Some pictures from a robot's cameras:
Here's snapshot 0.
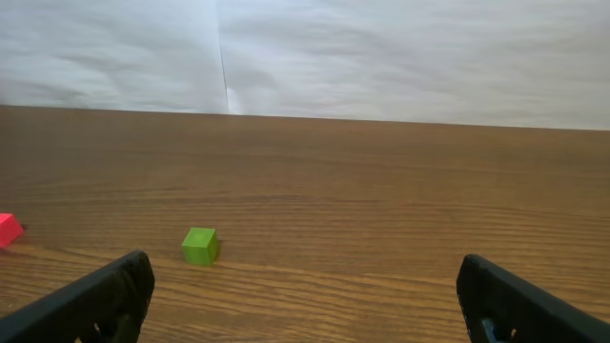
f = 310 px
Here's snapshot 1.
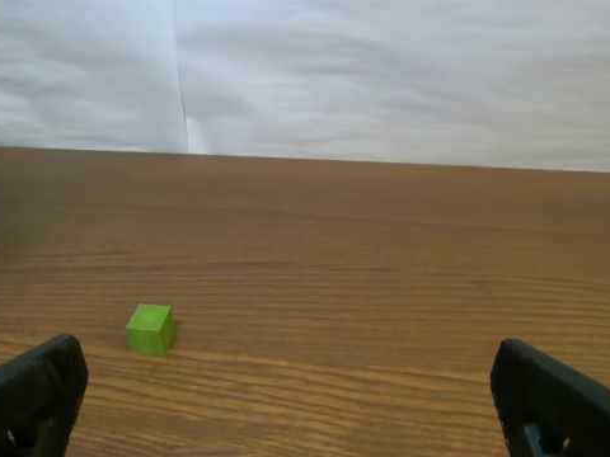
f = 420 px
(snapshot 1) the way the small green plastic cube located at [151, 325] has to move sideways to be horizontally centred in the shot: right.
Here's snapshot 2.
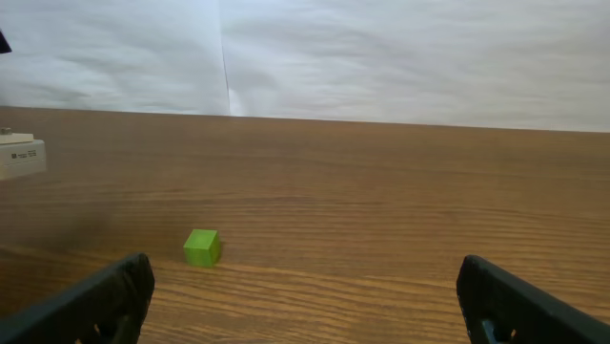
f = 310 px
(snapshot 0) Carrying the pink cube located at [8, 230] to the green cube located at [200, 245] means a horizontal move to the right in the frame.
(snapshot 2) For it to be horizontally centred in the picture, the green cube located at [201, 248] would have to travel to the right.
